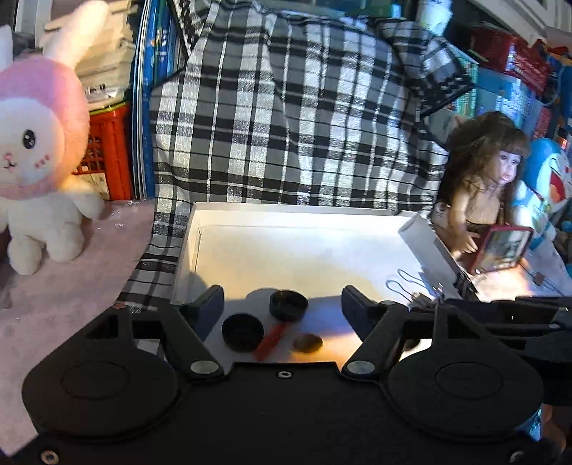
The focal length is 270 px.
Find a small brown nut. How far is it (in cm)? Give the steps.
Pixel: (307, 342)
Edges: (292, 343), (323, 343)
Apparent size = 323 - 292 = 31 px
Real size ≈ 2.5 cm
Distance from the camera = focal length · real size / apparent size = 270 · 2.5 / 31 = 21.8 cm
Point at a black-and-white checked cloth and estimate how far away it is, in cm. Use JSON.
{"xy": [286, 107], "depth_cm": 29.2}
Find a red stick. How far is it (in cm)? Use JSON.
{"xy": [272, 342], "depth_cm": 20.1}
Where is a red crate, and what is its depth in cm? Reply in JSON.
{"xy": [107, 143], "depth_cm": 28.0}
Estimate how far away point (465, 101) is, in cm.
39.5
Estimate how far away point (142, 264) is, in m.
0.250
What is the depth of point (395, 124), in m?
0.330
